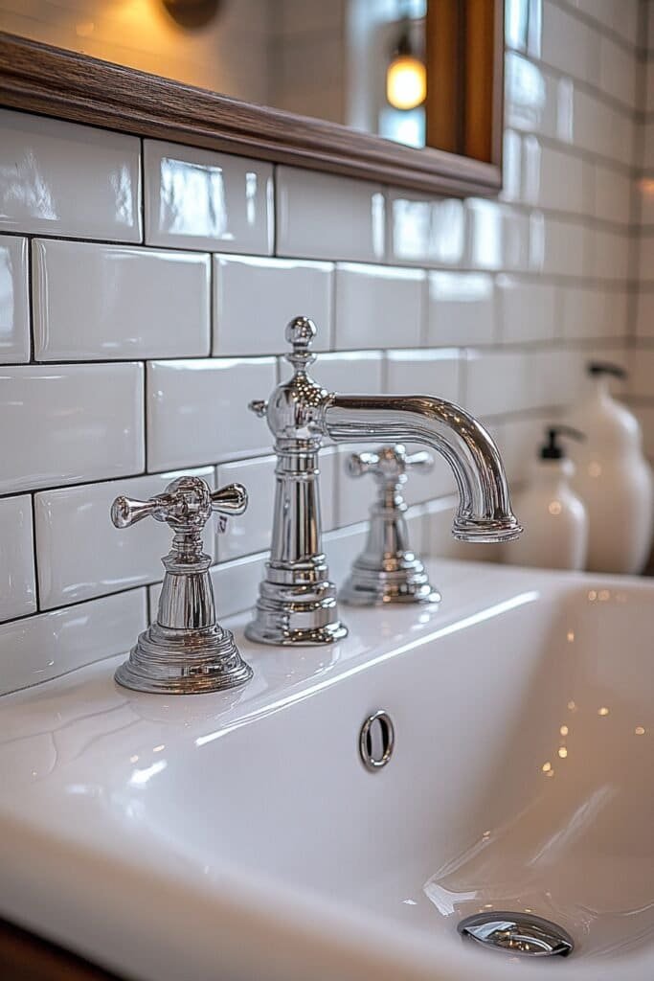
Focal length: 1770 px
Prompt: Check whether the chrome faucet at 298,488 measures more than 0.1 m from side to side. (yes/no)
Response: Yes

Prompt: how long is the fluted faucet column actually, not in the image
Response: Approx. 0.202 m

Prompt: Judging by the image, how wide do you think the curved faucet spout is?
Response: Approx. 0.029 m

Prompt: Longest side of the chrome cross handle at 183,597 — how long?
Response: Approx. 0.121 m

